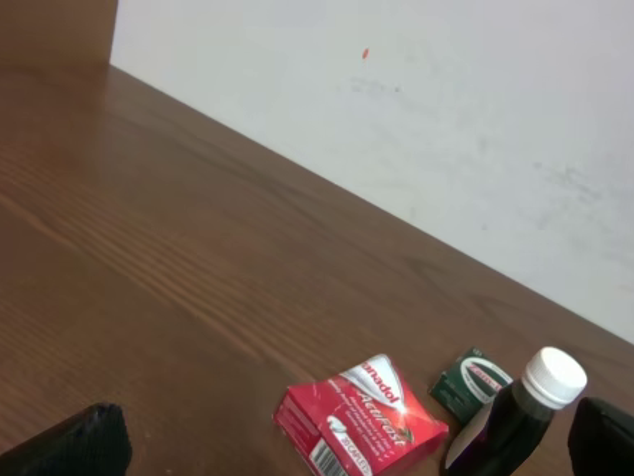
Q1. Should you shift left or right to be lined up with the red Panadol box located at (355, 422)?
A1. right

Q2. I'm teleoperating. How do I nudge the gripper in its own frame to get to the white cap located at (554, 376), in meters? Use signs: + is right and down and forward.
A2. [0.120, 0.098, 0.132]

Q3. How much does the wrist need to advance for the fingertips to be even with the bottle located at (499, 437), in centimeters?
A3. 13.0

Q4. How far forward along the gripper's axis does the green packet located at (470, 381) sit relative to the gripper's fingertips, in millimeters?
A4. 212

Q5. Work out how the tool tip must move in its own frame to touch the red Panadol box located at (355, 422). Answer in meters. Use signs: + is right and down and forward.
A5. [0.011, 0.131, 0.132]

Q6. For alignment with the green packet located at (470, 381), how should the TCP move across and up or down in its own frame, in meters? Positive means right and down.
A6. [0.102, 0.170]

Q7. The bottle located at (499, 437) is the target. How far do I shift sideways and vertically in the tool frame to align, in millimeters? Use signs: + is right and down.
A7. [95, 142]

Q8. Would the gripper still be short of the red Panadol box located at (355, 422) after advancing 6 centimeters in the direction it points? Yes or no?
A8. yes

